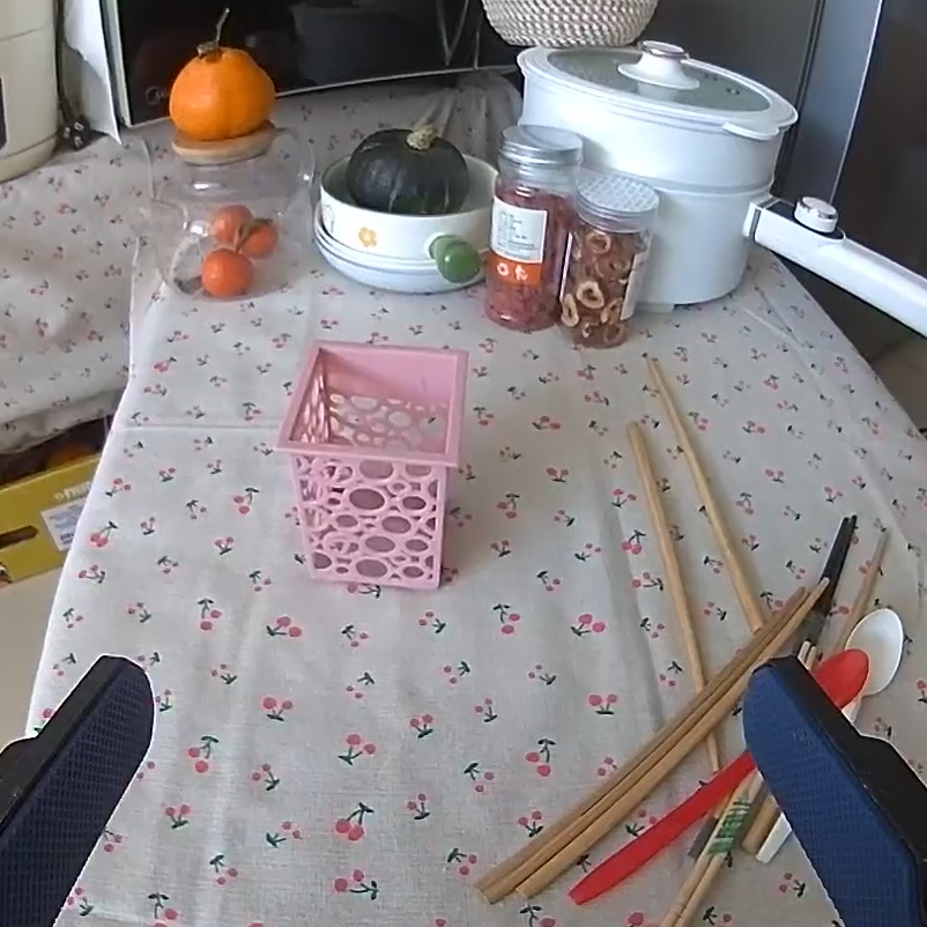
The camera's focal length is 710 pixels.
How wide is the pink perforated utensil holder, for grasping purposes? (in cm) No need to be exact. Just the number.

7

How long is the pink perforated utensil holder physically? (in cm) No need to be exact. Just the number.

12

Which one's nearer, the pink perforated utensil holder or the squash at (220, 89)?

pink perforated utensil holder

